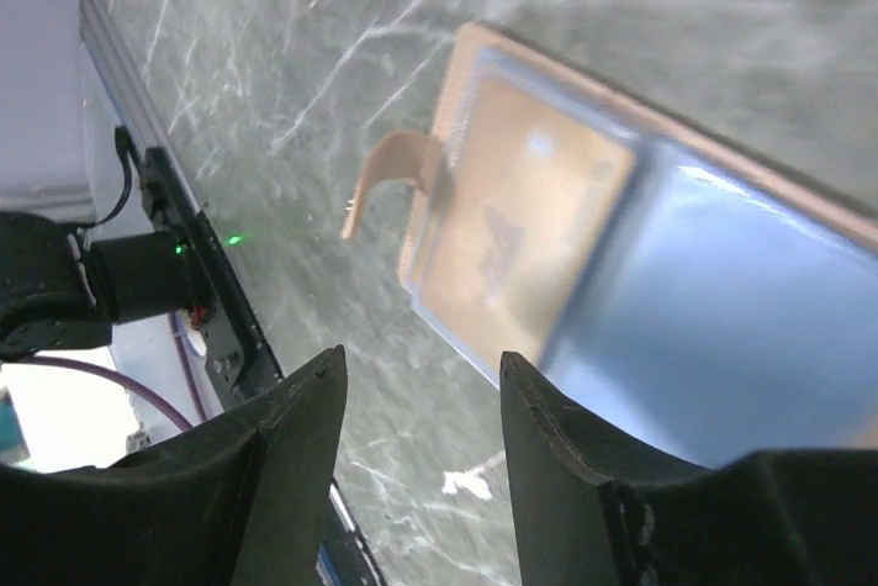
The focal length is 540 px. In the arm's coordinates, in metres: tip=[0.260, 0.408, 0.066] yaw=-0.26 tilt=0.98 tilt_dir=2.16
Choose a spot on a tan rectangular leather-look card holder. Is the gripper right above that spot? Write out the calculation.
Tan rectangular leather-look card holder: at (521, 165)
Going straight down, the gripper lands at: (513, 328)
Error right in the image: about 0.001 m
Error up in the image: about 0.051 m
Image right, in the arm's axes = (cos(yaw), sin(yaw)) = (cos(-0.26), sin(-0.26)) = (0.966, -0.257)
Image up, in the arm's axes = (-sin(yaw), cos(yaw)) = (0.257, 0.966)
Move = error right * image right + error up * image up = 0.001 * (0.966, -0.257) + 0.051 * (0.257, 0.966) = (0.014, 0.049) m
Target = tip + move = (0.260, 0.408) + (0.014, 0.049) = (0.274, 0.457) m
Distance to move = sqrt(0.014^2 + 0.049^2) = 0.051 m
Lined up (within 0.02 m)? 0.051 >= 0.02, so no
